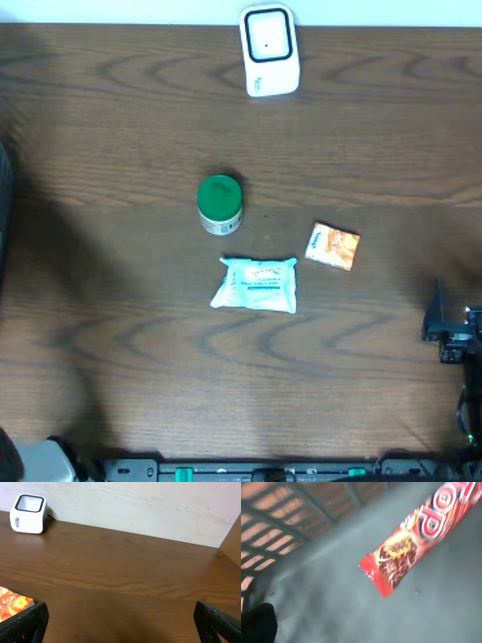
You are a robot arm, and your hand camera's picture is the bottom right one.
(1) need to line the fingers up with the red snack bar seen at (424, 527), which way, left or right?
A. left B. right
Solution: B
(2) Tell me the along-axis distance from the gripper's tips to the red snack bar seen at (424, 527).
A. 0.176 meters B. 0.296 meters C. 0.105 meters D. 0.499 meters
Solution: A
